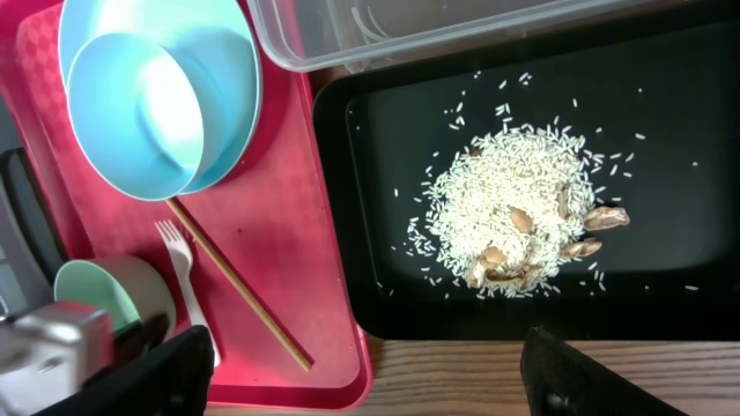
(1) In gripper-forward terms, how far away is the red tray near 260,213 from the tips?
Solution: Something like 214 millimetres.
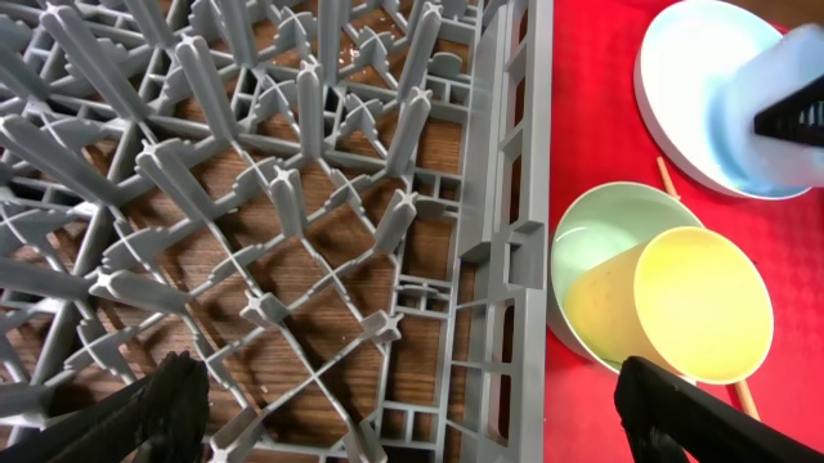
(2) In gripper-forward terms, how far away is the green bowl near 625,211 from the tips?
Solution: Something like 188 millimetres.
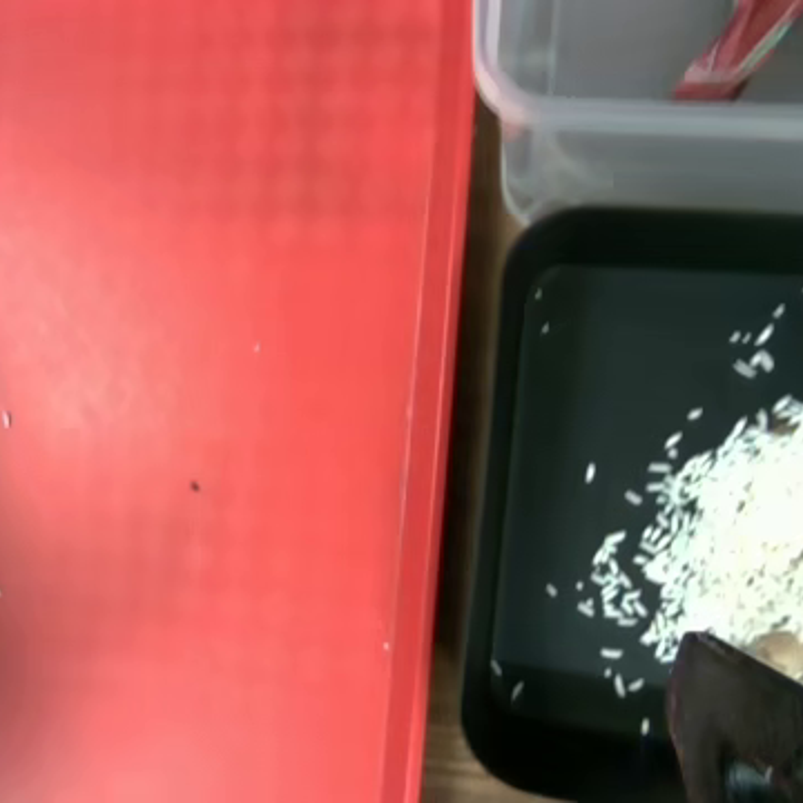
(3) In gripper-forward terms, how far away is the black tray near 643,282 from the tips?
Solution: Something like 176 millimetres.
